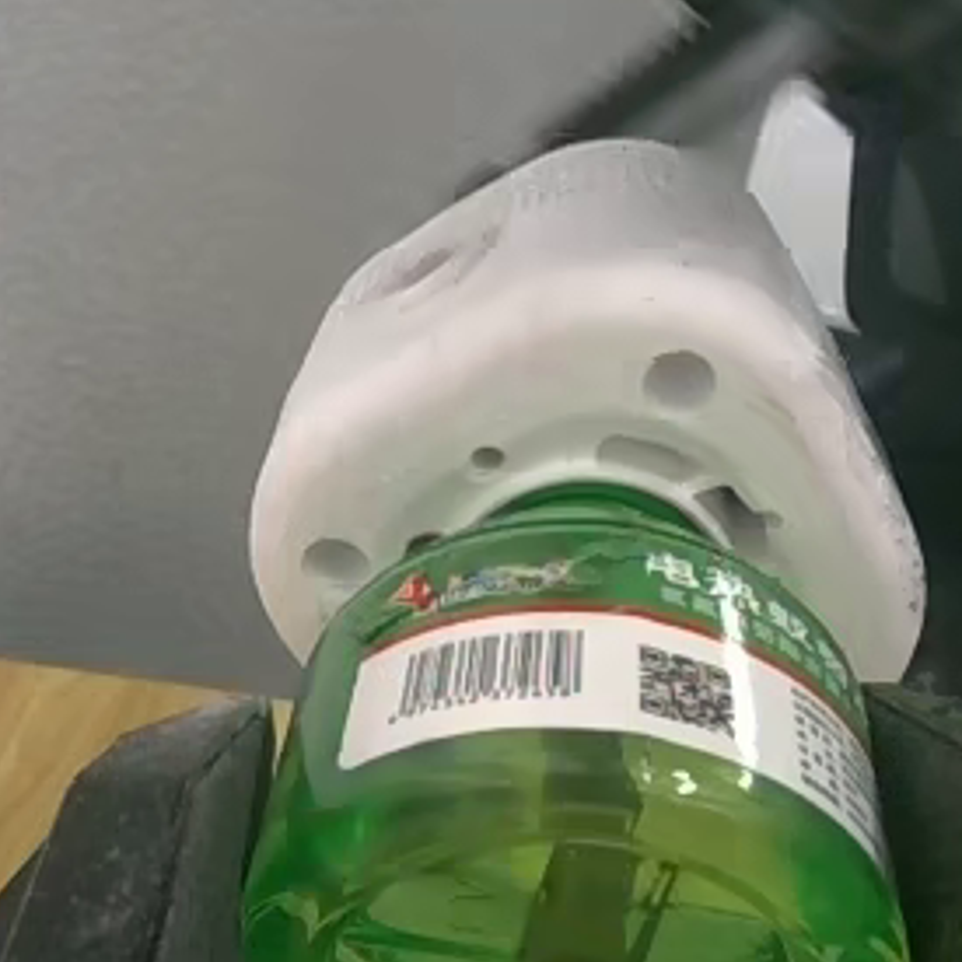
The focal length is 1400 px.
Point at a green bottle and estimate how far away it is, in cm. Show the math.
Location: (575, 935)
Edges: (247, 898), (874, 785)
Apparent size = √((874 − 247)² + (898 − 785)²) = 637 px
True size ≈ 3.9 cm
Depth = focal length × true size ÷ apparent size = 1400 × 3.9 ÷ 637 = 8.6 cm
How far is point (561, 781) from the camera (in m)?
0.077
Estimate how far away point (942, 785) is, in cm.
8.3
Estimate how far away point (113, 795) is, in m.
0.080
